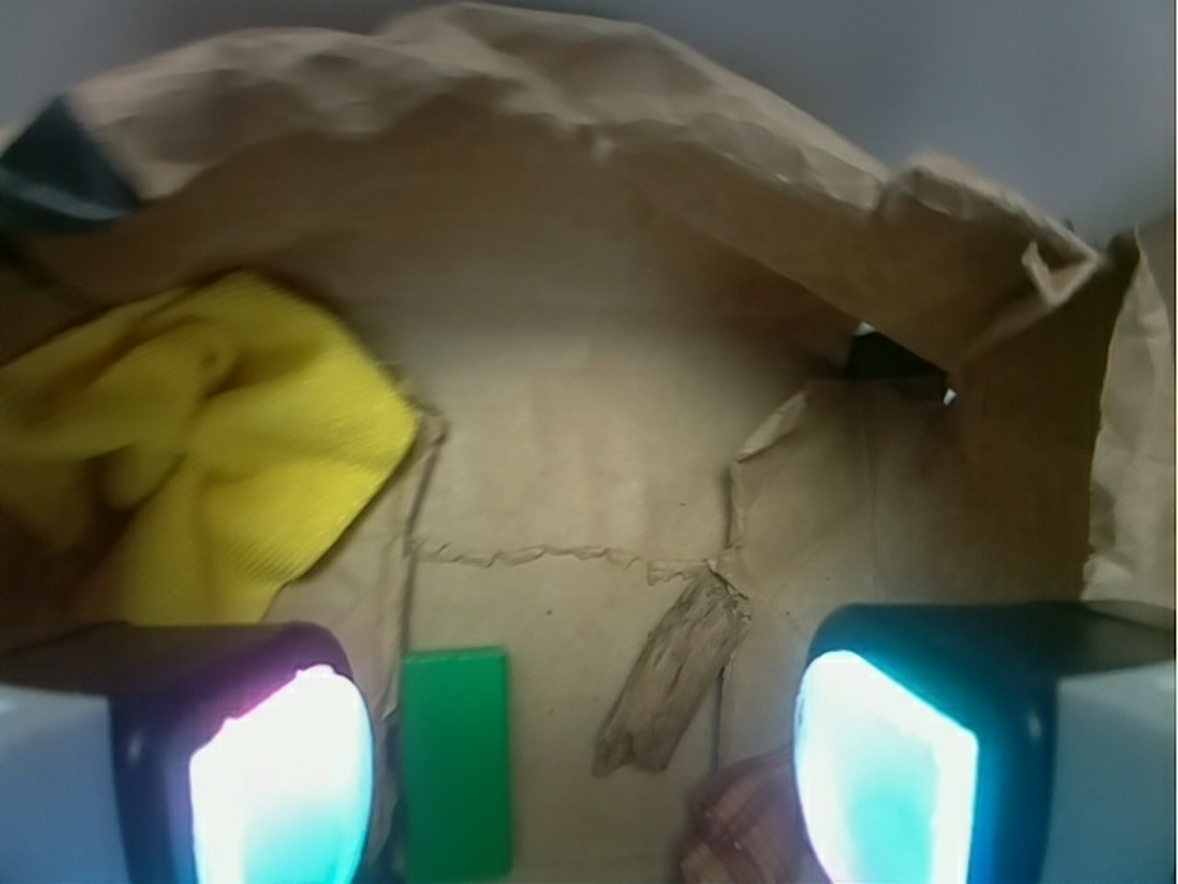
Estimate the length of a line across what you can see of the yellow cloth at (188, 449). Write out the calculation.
True span ≈ 9.7 cm
Edge pixels: (55, 548), (347, 332)
Apparent span = √((347 - 55)² + (548 - 332)²) = 363 px
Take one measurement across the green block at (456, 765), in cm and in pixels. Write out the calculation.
True span ≈ 2.8 cm
Edge pixels: (404, 767), (508, 764)
Apparent span = √((508 - 404)² + (767 - 764)²) = 104 px
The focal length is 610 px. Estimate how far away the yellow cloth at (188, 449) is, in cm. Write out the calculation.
Distance = focal length × true span / apparent span = 610 × 9.7 / 363 = 16.3 cm
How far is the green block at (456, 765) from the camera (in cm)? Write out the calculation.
Distance = focal length × true span / apparent span = 610 × 2.8 / 104 = 16.4 cm
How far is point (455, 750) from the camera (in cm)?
16.2
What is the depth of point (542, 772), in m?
0.18
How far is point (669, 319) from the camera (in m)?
0.20
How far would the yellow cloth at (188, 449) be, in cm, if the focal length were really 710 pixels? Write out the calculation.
Distance = focal length × true span / apparent span = 710 × 9.7 / 363 = 19.0 cm
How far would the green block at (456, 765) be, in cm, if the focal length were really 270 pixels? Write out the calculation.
Distance = focal length × true span / apparent span = 270 × 2.8 / 104 = 7.3 cm
